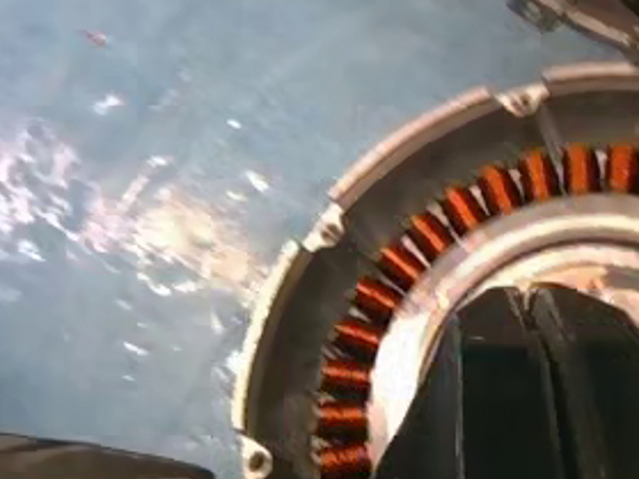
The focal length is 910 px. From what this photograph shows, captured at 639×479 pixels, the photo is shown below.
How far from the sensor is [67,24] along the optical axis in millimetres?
214

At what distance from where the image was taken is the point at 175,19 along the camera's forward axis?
0.20m

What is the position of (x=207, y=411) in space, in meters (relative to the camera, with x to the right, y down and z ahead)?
(-0.020, 0.031, 0.167)

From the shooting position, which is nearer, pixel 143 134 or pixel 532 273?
pixel 532 273

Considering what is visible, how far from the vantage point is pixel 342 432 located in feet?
0.42

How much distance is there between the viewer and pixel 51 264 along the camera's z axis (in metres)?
0.19

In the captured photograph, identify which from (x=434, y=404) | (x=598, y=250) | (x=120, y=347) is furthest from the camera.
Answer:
(x=120, y=347)

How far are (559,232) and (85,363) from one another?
0.328ft

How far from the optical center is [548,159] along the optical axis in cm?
13.2

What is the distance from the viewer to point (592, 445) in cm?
6.7

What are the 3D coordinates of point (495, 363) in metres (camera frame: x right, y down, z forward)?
(0.015, 0.011, 0.077)

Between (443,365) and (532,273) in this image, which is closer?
(443,365)

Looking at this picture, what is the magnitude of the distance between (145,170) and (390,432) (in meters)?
0.09

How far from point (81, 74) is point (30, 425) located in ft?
0.25

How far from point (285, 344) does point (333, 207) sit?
0.070 feet

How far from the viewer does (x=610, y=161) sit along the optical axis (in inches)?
5.00

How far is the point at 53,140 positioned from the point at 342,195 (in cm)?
9.4

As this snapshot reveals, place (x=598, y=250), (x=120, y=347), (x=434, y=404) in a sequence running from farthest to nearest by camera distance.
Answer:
(x=120, y=347), (x=598, y=250), (x=434, y=404)

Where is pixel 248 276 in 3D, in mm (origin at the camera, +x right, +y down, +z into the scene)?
(-13, 7, 173)

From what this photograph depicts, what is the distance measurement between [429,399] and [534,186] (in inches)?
2.38

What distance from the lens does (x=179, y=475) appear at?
134 mm

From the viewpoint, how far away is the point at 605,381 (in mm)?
73
